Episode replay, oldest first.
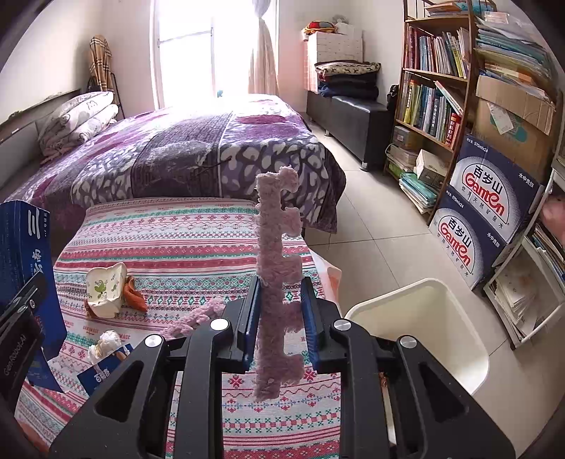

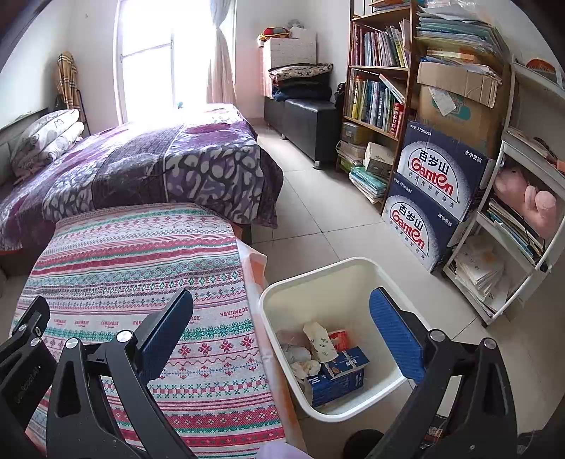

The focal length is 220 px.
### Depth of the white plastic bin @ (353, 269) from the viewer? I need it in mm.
~376 mm

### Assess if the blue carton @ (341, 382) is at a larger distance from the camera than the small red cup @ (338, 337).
no

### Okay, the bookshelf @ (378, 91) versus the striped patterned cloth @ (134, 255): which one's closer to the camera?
the striped patterned cloth

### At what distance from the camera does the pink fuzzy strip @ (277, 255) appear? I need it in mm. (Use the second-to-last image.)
~120 mm

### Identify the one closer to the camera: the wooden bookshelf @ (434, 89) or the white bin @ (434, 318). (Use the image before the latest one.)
the white bin

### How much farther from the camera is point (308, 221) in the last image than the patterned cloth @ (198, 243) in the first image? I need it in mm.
539 mm

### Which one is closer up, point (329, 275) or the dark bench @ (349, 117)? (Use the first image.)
point (329, 275)

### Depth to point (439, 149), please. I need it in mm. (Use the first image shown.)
~815 mm

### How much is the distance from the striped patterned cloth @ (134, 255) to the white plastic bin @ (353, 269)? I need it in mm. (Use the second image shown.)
~417 mm

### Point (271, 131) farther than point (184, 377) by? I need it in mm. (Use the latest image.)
~1870 mm

